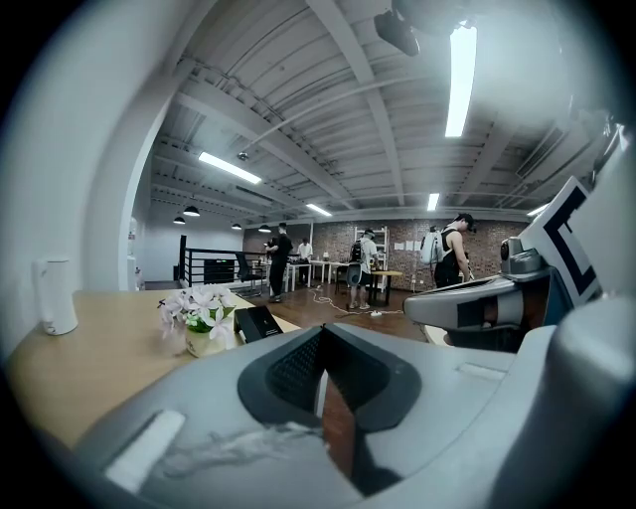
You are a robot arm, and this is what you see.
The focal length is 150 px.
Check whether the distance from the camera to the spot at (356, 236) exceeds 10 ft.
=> Yes.
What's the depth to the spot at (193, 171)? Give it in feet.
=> 9.6
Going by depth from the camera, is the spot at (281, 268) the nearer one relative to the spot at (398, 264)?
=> Yes.
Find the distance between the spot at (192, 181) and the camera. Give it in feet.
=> 11.2
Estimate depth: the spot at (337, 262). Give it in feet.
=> 17.1
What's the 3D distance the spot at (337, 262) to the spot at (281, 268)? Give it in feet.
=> 8.6
